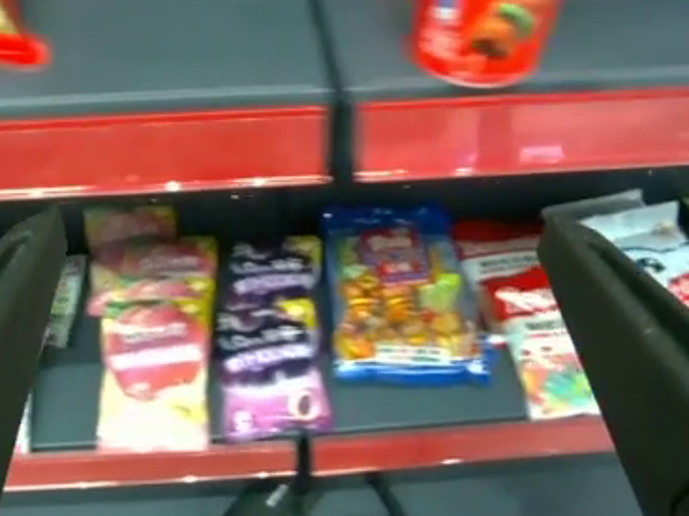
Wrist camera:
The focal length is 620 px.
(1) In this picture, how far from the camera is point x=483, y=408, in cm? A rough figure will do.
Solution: I'd estimate 67 cm.
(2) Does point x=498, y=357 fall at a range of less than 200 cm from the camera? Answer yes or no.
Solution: Yes
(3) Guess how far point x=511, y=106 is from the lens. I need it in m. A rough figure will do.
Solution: Its depth is about 0.32 m.
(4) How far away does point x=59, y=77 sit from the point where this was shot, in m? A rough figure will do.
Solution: It's 0.30 m away.
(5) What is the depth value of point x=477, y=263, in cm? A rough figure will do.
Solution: Its depth is about 77 cm.
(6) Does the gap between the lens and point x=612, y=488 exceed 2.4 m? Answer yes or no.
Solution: No
